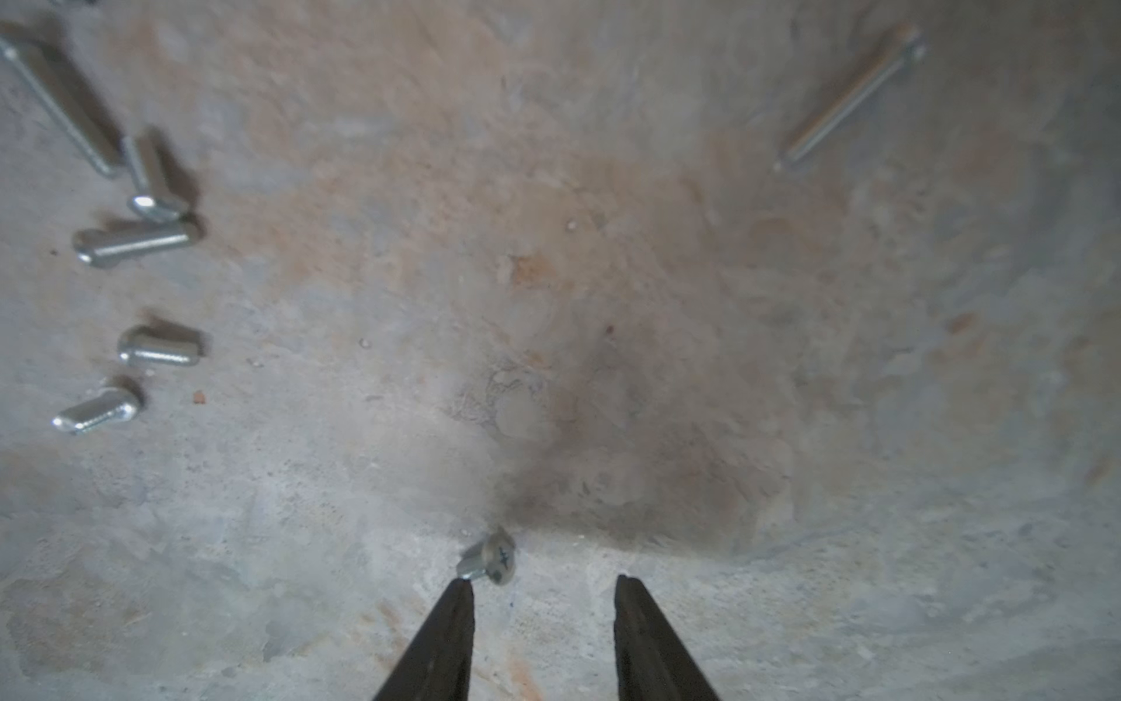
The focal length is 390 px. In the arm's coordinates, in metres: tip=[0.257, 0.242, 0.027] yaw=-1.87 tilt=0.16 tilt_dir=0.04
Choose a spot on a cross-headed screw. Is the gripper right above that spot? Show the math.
Cross-headed screw: at (494, 558)
Where the gripper would land: (549, 550)
Offset right in the image: about -0.015 m
Offset up in the image: about -0.002 m
Image right, in the arm's axes = (cos(yaw), sin(yaw)) = (cos(-1.87), sin(-1.87)) = (-0.295, -0.956)
Image up, in the arm's axes = (-sin(yaw), cos(yaw)) = (0.956, -0.295)
Move = offset right * image right + offset up * image up = -0.015 * (-0.295, -0.956) + (-0.002) * (0.956, -0.295) = (0.003, 0.015) m
New position = tip + move = (0.257, 0.242) + (0.003, 0.015) = (0.260, 0.257) m
Distance to move = sqrt(0.003^2 + 0.015^2) = 0.015 m
Lined up (within 0.02 m)? 0.015 < 0.02, so yes
